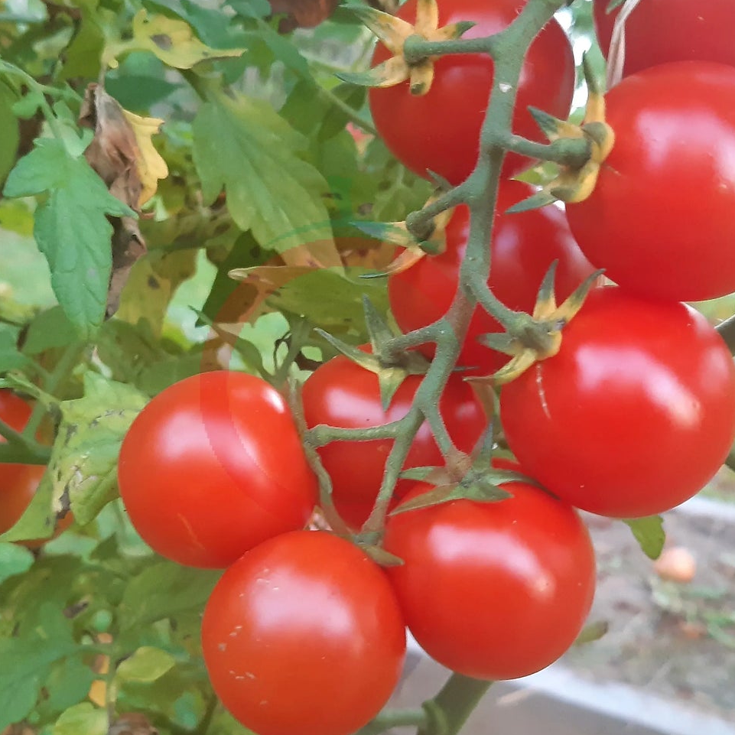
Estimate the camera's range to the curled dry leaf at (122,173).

about 29.3 cm

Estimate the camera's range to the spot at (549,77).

about 25.0 cm

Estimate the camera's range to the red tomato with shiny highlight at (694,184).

about 22.1 cm

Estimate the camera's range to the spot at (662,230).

about 22.4 cm

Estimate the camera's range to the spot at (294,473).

about 25.8 cm

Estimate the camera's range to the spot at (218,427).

about 25.3 cm

